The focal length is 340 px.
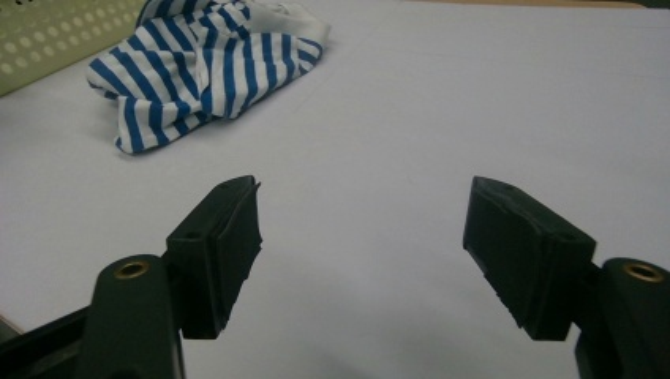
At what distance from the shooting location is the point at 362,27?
398mm

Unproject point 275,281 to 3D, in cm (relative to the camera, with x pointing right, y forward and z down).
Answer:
(-2.9, 16.9, 4.6)

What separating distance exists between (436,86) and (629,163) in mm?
144

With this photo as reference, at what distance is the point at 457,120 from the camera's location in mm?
252

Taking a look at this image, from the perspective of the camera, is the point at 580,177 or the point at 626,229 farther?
the point at 580,177

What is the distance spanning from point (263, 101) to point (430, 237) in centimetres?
19.0

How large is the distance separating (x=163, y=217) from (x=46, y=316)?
0.072m

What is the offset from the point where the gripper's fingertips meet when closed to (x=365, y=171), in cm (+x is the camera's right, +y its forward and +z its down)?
(1.1, 10.8, -1.8)

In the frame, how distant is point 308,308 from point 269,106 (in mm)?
186

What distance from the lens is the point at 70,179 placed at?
24.4cm

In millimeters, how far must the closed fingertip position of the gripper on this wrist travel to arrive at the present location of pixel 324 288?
67

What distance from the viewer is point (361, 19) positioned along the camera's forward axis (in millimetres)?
418

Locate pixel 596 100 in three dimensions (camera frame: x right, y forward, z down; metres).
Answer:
(0.198, 0.257, -0.067)

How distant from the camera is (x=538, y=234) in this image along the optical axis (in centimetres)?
7.0

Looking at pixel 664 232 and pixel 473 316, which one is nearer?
pixel 473 316

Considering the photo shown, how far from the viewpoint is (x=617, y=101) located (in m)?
0.254

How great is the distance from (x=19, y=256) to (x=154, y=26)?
205 millimetres

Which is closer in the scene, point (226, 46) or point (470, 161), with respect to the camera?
point (470, 161)

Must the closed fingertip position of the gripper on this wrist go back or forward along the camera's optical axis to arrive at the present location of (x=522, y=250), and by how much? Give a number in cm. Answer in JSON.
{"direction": "back", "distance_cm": 3.7}

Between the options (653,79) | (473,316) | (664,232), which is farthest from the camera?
(653,79)

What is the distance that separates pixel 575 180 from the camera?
20.0 cm

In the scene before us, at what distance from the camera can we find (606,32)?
0.339 m

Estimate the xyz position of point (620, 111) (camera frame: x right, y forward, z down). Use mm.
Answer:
(206, 246, -56)

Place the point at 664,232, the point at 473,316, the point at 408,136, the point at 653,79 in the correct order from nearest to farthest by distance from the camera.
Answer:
the point at 473,316 → the point at 664,232 → the point at 408,136 → the point at 653,79

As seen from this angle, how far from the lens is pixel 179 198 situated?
219 mm

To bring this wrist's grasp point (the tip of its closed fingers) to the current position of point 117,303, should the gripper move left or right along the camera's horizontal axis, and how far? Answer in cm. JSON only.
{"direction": "left", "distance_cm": 4.6}

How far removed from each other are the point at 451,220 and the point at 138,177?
20.8 cm
